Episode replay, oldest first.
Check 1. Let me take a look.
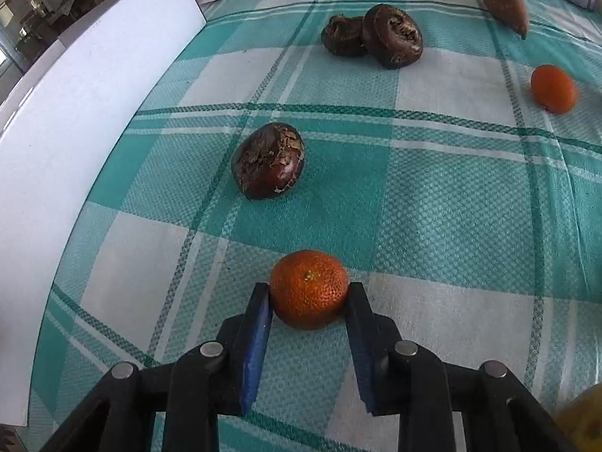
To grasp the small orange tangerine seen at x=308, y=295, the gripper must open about 3.0 cm.
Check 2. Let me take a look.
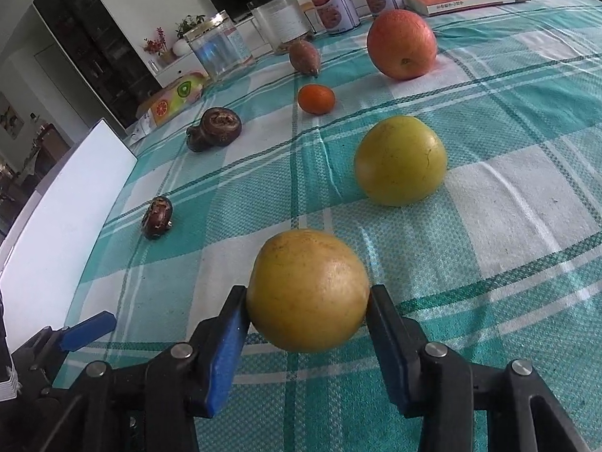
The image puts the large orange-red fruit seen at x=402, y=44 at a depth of 21.9 cm.
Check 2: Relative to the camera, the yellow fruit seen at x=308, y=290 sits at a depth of 9.4 cm.
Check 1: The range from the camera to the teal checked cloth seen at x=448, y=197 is 13.3 cm.
